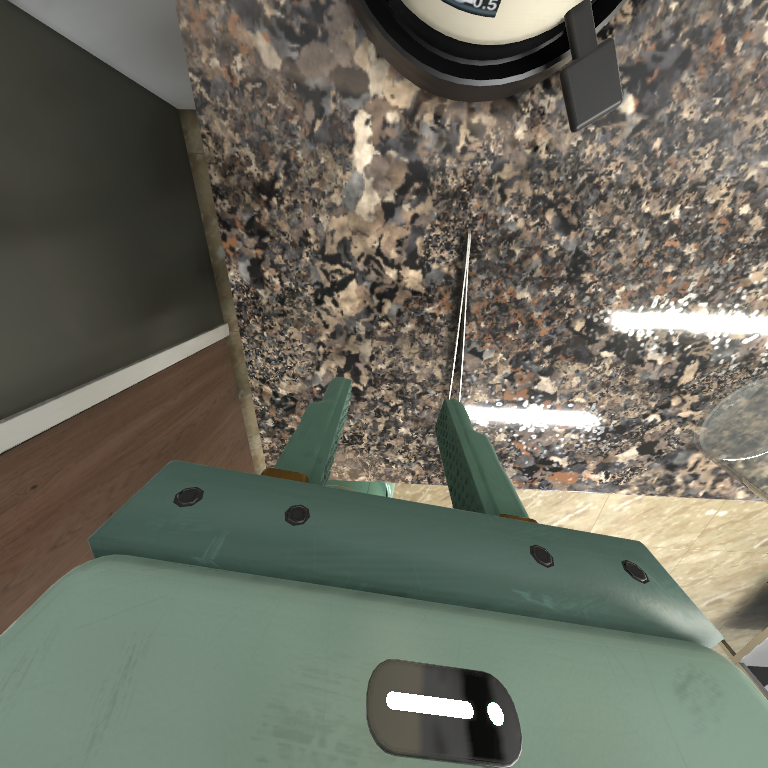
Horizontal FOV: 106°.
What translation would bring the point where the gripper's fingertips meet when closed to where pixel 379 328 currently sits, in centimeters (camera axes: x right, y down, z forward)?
(-1.0, -6.0, 9.7)

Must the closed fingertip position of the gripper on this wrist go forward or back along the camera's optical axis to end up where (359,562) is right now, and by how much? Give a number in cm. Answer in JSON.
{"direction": "back", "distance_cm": 10.3}

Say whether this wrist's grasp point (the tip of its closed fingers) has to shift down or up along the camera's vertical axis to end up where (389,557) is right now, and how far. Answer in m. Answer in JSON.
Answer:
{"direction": "down", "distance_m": 0.020}

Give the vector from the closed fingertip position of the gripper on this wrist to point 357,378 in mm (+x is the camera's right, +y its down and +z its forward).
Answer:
(-31, -16, 118)

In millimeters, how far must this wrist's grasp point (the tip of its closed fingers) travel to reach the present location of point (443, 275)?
131

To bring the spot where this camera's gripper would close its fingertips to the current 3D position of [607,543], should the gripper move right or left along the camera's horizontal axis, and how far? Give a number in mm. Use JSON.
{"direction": "right", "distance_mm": 45}

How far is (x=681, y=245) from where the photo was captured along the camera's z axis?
0.697 ft

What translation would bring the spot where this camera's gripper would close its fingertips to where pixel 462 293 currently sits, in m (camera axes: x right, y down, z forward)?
(0.056, -0.083, 0.072)

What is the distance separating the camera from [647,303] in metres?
0.231

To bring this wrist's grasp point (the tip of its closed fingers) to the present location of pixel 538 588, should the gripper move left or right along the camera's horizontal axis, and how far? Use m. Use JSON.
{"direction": "right", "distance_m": 0.023}

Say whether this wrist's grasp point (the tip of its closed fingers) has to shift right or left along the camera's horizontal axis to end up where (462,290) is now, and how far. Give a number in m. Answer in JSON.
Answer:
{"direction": "right", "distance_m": 0.056}

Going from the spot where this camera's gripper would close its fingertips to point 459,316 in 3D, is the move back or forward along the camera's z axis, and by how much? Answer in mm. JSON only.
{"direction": "forward", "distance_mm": 80}

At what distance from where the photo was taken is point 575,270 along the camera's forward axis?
22.3cm

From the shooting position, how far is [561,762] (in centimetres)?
3.3

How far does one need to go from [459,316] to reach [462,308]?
11 millimetres

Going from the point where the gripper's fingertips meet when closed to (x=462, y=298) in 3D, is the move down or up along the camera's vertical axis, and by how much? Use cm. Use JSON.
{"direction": "up", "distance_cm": 7.9}

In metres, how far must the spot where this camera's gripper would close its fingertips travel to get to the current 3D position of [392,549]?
0.101

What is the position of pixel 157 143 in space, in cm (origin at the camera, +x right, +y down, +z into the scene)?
(-65.9, -70.0, 82.5)

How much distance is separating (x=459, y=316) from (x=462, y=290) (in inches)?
0.80
